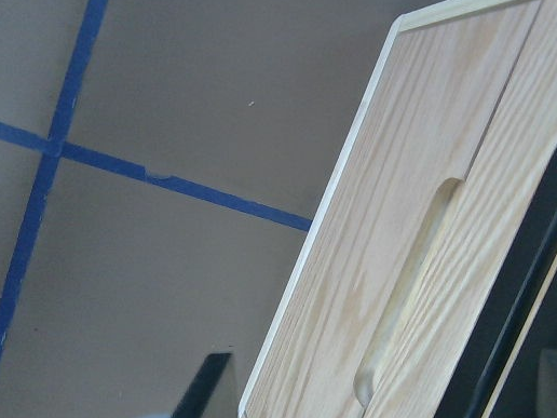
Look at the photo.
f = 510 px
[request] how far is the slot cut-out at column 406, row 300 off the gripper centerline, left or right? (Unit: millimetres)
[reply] 14 to the right
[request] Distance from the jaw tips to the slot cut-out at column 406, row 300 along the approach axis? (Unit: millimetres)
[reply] 92
